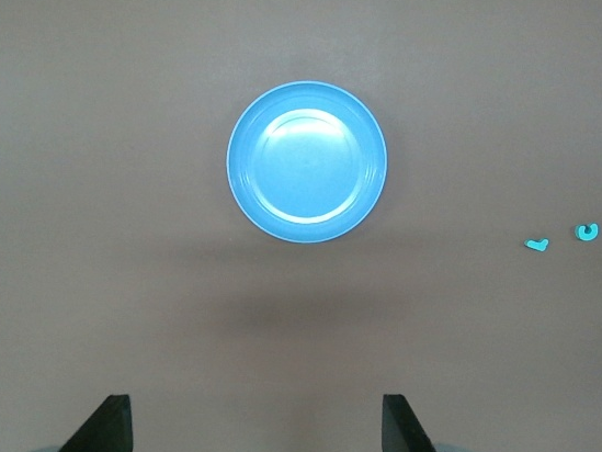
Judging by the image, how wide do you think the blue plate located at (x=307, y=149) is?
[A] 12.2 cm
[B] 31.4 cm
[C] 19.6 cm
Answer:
C
